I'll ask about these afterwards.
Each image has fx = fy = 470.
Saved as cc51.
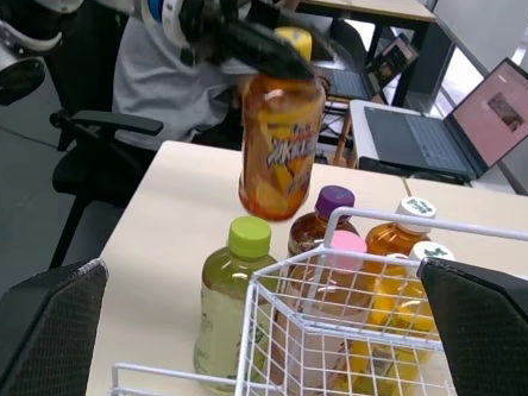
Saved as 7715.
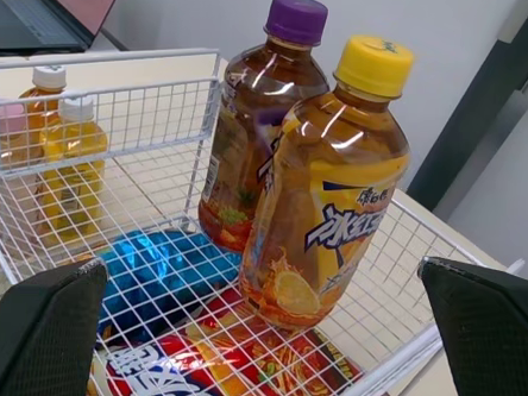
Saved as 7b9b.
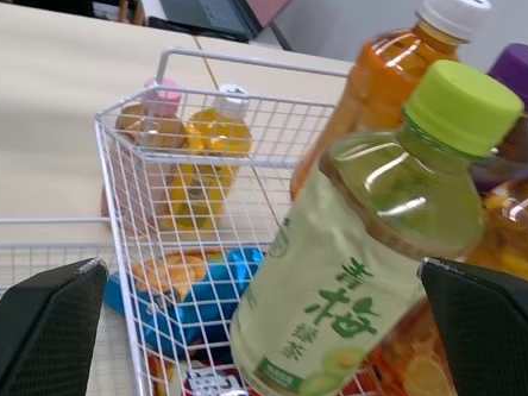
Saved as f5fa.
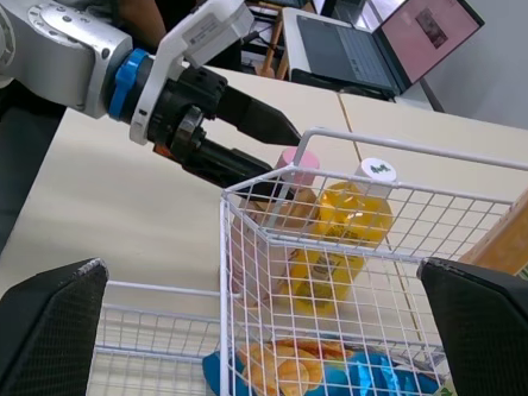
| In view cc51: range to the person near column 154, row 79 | 1049 mm |
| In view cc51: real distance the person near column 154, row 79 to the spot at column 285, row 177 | 776 mm |
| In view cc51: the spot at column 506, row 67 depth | 1168 mm |
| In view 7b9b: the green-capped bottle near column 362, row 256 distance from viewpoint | 149 mm |
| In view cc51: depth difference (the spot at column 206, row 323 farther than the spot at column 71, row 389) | 265 mm |
